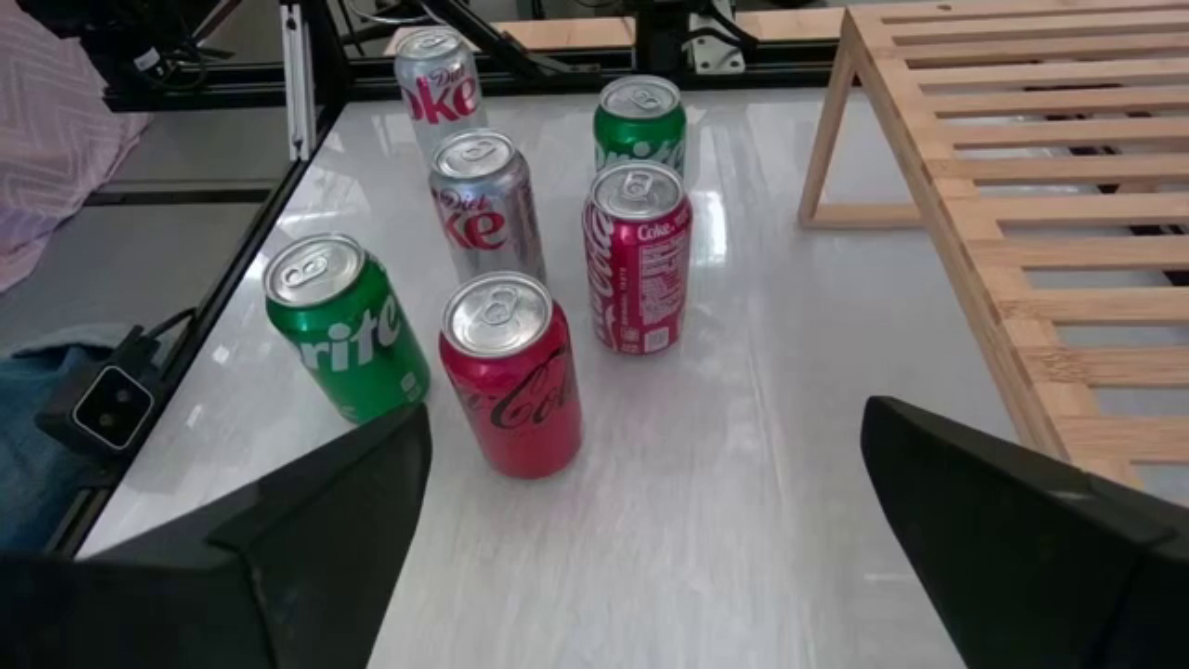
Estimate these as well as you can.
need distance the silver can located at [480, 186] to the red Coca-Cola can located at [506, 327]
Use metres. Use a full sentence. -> The red Coca-Cola can located at [506, 327] lies at a distance from the silver can located at [480, 186] of about 0.122m.
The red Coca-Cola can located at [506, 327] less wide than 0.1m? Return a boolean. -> True
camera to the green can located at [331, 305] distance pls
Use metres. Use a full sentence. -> The green can located at [331, 305] appears at a camera distance of 0.311m.
